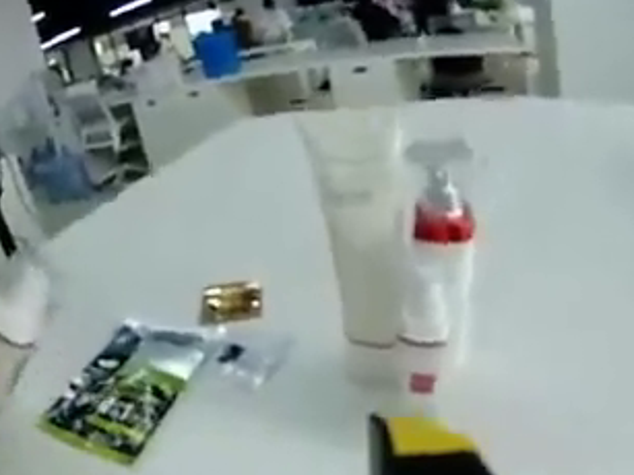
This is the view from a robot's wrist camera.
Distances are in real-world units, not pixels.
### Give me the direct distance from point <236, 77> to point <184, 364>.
276.5 centimetres.

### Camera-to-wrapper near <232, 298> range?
44.0 centimetres.

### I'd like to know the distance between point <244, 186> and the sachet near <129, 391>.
47.6 centimetres.

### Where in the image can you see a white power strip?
Not visible.

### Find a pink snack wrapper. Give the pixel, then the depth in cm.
Pink snack wrapper not found.

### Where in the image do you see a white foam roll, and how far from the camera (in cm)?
Not in this picture.

